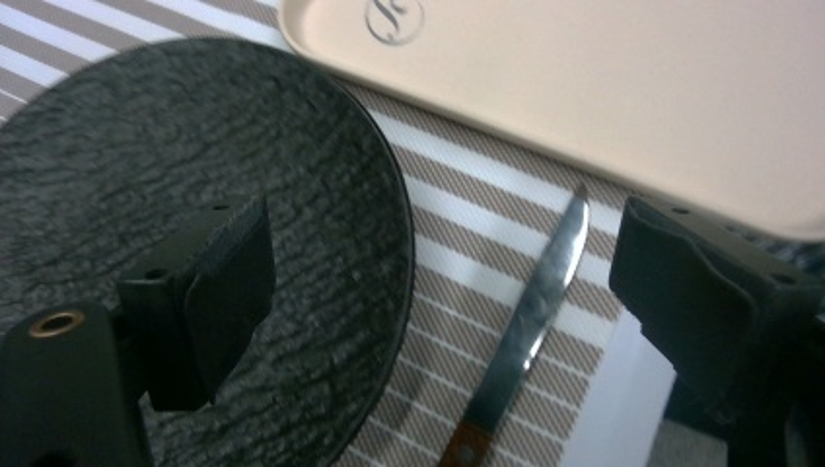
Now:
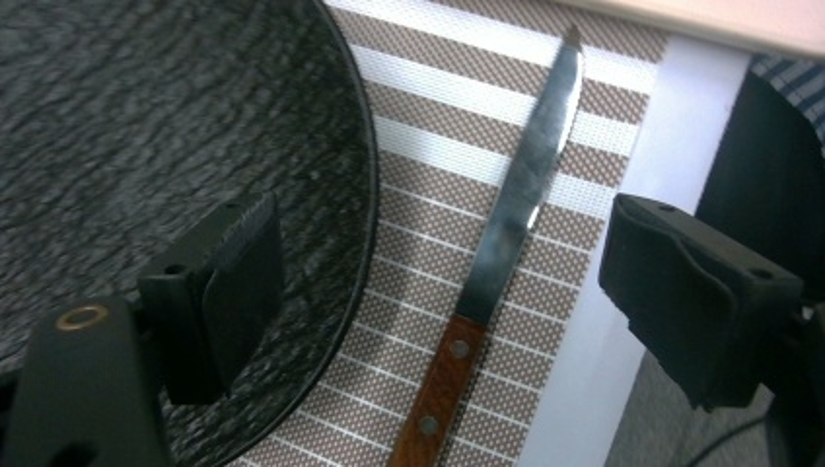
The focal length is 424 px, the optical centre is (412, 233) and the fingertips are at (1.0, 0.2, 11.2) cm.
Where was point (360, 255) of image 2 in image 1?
[388, 353]
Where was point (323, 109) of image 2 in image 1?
[373, 222]
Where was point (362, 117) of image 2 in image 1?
[406, 233]
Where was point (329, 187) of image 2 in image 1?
[368, 288]
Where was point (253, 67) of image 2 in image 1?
[318, 179]
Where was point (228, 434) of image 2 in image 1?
out of view
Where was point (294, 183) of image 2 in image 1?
[336, 280]
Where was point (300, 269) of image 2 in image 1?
[329, 357]
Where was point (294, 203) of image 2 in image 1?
[333, 297]
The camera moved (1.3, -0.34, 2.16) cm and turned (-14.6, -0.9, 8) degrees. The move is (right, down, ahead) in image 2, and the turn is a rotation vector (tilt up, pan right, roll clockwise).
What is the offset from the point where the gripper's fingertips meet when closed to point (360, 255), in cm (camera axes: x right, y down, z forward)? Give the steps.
Match in image 1: (388, 353)
Lens distortion: small
Without the rotation = (388, 353) rotated by (14.6, 0.9, -8) degrees = (404, 244)
Parallax in x = 404 - 360 = 44 px
Pixels from centre = 404 - 412 = -8 px
Depth = (focal length · move right - pixels from centre · move ahead) / parallax = (424 · 1.3 - (-8) · 2.16) / 44 = (551.2 - (-17.28)) / 44 = 568.48 / 44 = 12.9 cm
Right of the camera = (x - centre x) · depth / focal length = (360 - 412) · 12.9 / 424 = -1.6 cm
Down from the camera = (y - centre y) · depth / focal length = (255 - 233) · 12.9 / 424 = 0.7 cm
From the fingertips = (right, down, depth) - fingertips = (-1.6, 0.7, 12.9) - (1.0, 0.2, 11.2) = (-2.6, 0.5, 1.7) cm
Between the fingers? no
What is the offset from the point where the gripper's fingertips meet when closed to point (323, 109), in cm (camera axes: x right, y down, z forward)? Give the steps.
Match in image 1: (373, 222)
Lens distortion: small
Without the rotation = (373, 222) rotated by (14.6, 0.9, -8) degrees = (369, 117)
Parallax in x = 369 - 323 = 46 px
Pixels from centre = 369 - 412 = -43 px
Depth = (focal length · move right - pixels from centre · move ahead) / parallax = (424 · 1.3 - (-43) · 2.16) / 46 = (551.2 - (-92.88)) / 46 = 644.08 / 46 = 14.0 cm
Right of the camera = (x - centre x) · depth / focal length = (323 - 412) · 14.0 / 424 = -2.9 cm
Down from the camera = (y - centre y) · depth / focal length = (109 - 233) · 14.0 / 424 = -4.1 cm
From the fingertips = (right, down, depth) - fingertips = (-2.9, -4.1, 14.0) - (1.0, 0.2, 11.2) = (-3.9, -4.3, 2.8) cm
Between the fingers? no
